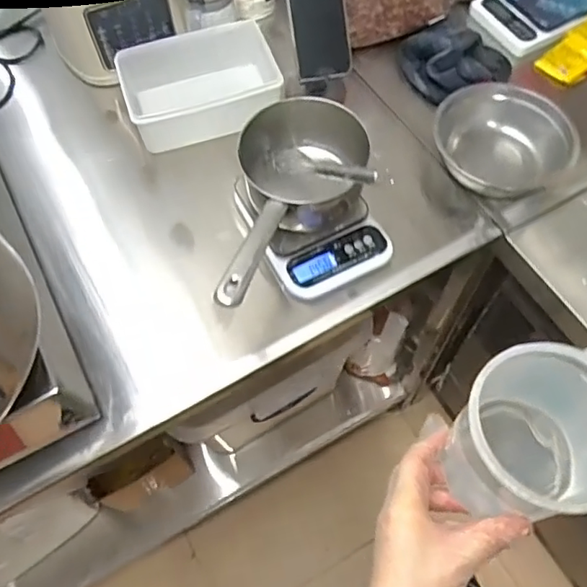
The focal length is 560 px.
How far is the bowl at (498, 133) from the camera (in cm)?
77.3
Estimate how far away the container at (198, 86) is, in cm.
83.7
